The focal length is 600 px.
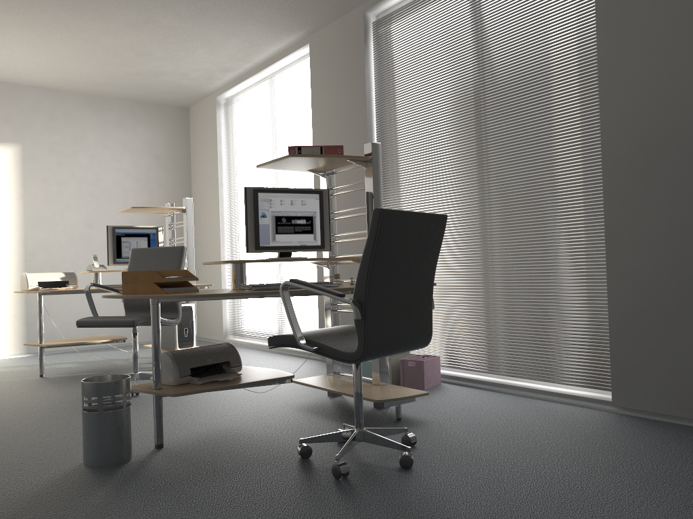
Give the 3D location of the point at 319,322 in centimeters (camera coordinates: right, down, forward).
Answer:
(-25, 57, 550)

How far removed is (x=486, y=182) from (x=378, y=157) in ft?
2.90

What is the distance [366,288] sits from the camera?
2289mm

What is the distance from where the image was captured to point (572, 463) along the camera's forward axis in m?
2.44

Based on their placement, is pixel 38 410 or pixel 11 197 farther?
pixel 11 197

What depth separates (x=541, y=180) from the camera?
368cm

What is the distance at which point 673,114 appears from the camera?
2984 mm

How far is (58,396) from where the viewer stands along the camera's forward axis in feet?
13.8

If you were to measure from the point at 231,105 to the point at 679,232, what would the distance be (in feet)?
17.3

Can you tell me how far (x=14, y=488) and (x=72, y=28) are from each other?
13.7ft

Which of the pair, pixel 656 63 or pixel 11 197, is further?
pixel 11 197

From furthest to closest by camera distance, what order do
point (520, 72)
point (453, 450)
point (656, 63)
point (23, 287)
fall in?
point (23, 287)
point (520, 72)
point (656, 63)
point (453, 450)

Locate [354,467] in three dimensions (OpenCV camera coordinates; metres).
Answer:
(0.03, 0.86, 2.47)

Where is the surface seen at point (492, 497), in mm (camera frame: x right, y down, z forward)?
(513, 836, 2109)

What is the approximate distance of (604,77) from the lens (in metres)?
3.27

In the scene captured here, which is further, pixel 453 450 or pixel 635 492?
pixel 453 450

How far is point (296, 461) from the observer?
2585mm

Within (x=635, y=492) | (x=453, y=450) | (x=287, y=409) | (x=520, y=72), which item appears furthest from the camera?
(x=520, y=72)

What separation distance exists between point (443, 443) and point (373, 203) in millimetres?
1426

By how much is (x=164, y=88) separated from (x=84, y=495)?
5612 mm

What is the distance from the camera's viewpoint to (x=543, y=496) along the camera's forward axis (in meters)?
2.10

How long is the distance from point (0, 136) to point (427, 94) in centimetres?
478

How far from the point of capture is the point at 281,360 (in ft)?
18.2
